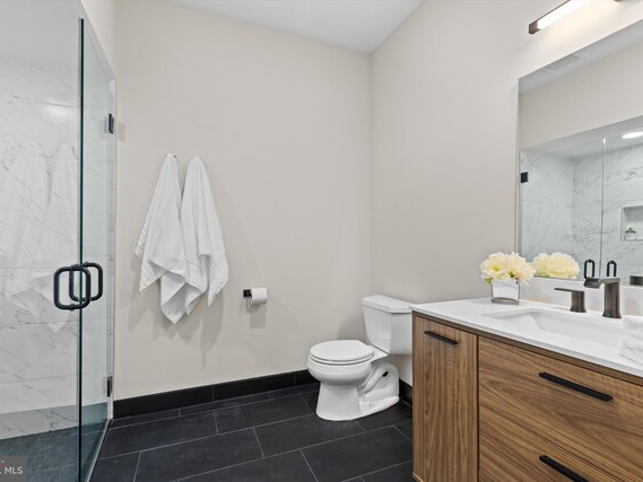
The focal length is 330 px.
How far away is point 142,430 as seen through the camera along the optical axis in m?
1.91

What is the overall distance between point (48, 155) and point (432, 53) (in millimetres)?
2164

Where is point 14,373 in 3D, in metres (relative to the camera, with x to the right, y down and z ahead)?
(-0.97, 0.42, 1.00)

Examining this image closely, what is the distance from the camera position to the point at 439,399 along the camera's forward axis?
53.2 inches

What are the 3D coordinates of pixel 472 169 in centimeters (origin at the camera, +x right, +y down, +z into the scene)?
(84, -40, 187)

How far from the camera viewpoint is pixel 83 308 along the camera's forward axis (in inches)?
54.1

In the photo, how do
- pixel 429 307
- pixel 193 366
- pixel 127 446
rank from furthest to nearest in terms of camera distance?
pixel 193 366 > pixel 127 446 > pixel 429 307

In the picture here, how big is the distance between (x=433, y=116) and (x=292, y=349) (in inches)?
76.0

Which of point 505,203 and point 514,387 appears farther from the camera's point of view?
point 505,203

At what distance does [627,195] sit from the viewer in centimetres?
126

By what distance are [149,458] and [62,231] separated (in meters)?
1.24

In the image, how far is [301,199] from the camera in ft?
8.40

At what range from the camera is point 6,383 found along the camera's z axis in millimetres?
957

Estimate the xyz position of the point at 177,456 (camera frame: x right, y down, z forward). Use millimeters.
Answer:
(-748, 1122, 1685)

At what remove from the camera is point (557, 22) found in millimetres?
1441

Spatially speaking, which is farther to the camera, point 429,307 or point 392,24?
point 392,24

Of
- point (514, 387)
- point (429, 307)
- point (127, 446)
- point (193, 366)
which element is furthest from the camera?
point (193, 366)

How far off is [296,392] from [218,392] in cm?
56

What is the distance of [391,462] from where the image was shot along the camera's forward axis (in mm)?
1661

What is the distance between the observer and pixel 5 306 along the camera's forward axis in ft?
3.19

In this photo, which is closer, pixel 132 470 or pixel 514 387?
pixel 514 387

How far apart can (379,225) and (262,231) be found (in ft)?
3.10

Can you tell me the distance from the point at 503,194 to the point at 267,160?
5.13ft
